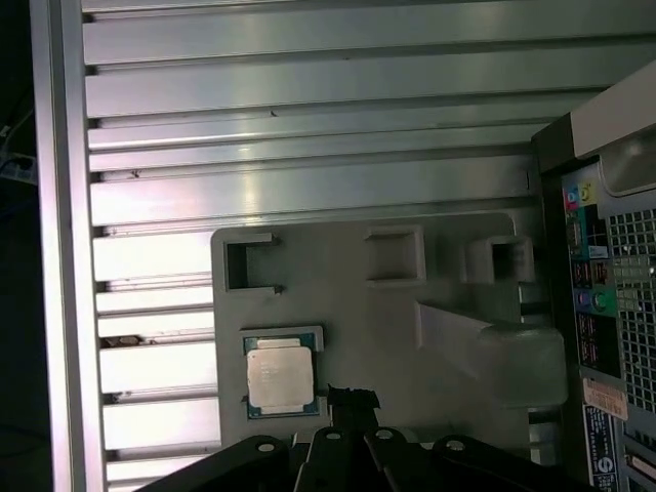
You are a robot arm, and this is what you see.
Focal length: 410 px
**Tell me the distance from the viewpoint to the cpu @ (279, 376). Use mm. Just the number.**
269

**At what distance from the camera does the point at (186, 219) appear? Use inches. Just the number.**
11.5

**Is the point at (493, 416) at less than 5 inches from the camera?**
no

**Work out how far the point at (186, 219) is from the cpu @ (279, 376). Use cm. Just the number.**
12.9

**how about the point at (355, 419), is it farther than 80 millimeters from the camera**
yes

